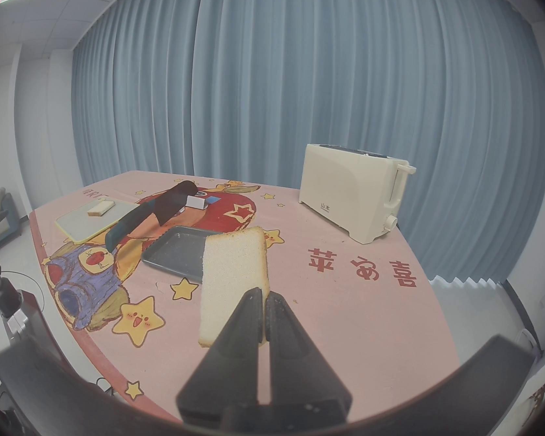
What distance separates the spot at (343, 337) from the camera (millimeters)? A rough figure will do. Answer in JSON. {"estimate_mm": 155}
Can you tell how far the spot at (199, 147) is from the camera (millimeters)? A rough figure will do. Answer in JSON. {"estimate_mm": 1081}
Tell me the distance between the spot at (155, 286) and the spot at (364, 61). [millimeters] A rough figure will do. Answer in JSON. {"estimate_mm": 1201}
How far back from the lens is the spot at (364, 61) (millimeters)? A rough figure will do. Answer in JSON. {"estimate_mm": 615}
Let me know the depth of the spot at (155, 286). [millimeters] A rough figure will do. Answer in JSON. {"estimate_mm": 191}
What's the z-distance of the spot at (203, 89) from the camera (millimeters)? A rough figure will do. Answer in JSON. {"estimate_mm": 893}
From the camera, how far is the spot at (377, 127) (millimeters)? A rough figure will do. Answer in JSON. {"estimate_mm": 773}
